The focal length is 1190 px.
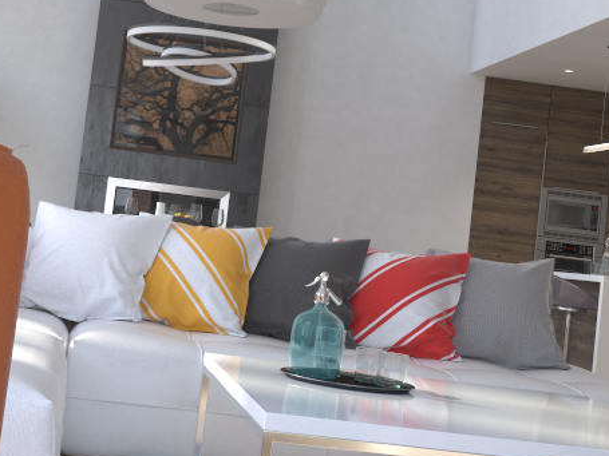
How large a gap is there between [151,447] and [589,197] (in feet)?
26.6

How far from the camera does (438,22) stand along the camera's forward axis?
1045 cm

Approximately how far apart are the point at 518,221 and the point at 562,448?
329 inches

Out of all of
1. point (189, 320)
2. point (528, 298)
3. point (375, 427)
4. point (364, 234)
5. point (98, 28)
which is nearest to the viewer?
point (375, 427)

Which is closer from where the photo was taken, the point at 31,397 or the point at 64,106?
the point at 31,397

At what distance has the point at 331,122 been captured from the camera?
10.3 meters

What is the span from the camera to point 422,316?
174 inches

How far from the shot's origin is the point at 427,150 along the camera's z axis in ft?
34.2

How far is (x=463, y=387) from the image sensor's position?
3.28m

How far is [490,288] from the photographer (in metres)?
4.61

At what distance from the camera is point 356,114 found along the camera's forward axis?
10303mm

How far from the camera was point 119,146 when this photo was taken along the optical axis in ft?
31.5

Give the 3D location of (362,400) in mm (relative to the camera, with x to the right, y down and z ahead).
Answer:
(122, 373, 2635)

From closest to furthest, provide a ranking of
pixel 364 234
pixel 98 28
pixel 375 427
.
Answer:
pixel 375 427, pixel 98 28, pixel 364 234

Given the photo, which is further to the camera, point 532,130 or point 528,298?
point 532,130

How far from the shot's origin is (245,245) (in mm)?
4424

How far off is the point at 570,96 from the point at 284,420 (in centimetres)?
888

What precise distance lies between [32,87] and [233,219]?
6.67 feet

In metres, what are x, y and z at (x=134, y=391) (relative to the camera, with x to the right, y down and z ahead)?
(-0.52, 0.50, 3.62)

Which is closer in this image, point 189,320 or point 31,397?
point 31,397

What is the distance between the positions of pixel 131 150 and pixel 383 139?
2.22 metres

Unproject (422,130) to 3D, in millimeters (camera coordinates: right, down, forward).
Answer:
(1011, -851, 10417)

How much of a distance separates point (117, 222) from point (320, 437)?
2.26m
